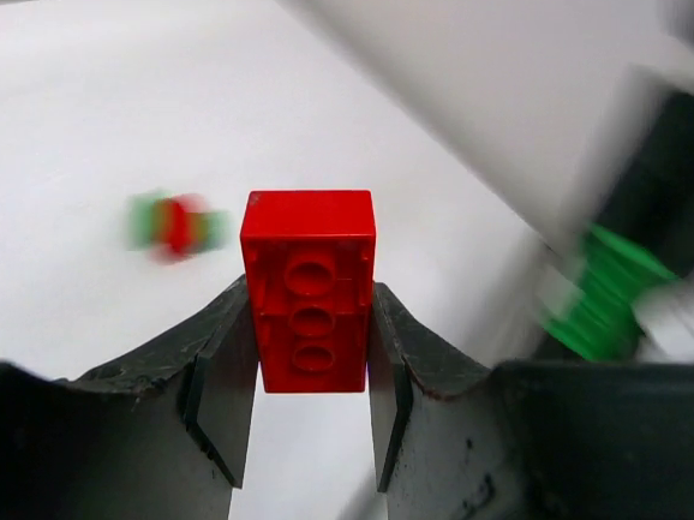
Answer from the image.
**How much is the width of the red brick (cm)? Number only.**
3.1

